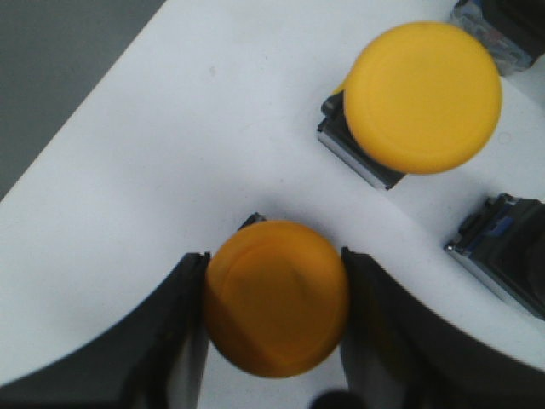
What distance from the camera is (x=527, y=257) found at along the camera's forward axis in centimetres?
12.9

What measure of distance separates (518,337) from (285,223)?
12.4cm

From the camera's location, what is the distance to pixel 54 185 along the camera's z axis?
18.3cm

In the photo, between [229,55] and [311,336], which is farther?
[229,55]

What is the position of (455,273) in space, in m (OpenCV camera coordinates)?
(0.076, 0.036, 0.175)

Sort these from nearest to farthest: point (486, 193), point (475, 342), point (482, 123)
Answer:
point (475, 342) → point (482, 123) → point (486, 193)

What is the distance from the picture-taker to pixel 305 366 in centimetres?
10.3

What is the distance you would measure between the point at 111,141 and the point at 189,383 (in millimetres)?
121

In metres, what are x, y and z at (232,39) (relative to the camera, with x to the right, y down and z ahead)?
(-0.018, -0.063, 0.182)

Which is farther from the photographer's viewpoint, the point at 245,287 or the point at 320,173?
the point at 320,173

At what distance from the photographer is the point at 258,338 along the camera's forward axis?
103 mm

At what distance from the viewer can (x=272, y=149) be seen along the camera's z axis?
0.180 m

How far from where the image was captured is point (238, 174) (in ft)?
0.590

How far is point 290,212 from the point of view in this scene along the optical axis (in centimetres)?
17.9

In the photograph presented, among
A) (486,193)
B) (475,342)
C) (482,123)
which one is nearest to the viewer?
(475,342)

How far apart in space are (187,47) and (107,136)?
2.05 inches

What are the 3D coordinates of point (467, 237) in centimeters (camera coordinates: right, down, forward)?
(7.3, 1.9, 15.9)

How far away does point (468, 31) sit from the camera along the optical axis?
16.8 centimetres

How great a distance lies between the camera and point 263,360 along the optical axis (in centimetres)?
10.3

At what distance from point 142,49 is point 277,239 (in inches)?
4.68

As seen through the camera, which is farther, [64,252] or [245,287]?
[64,252]

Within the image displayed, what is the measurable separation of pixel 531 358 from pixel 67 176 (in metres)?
0.209
